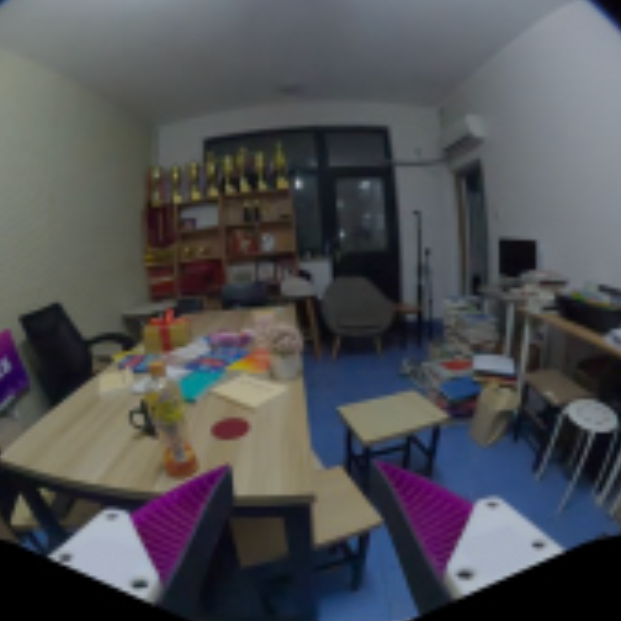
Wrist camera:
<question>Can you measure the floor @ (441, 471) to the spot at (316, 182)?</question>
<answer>It comes to 11.3 feet.</answer>
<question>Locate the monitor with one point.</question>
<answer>(519, 260)</answer>
